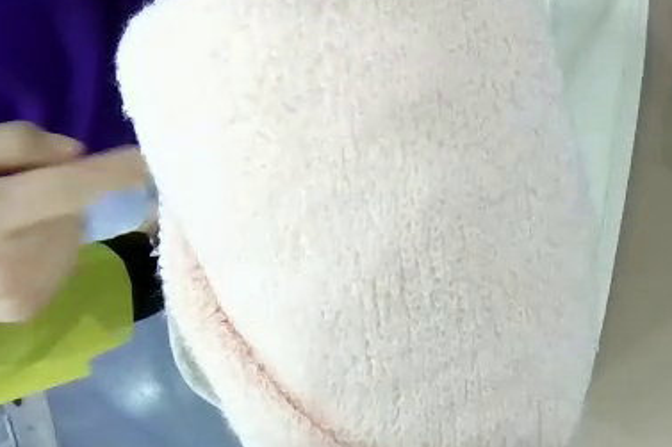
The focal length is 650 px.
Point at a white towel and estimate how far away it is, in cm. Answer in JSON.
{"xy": [343, 102], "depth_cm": 7.6}
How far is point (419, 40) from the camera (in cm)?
7.7
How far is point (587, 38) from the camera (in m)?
0.26
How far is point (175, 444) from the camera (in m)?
2.17
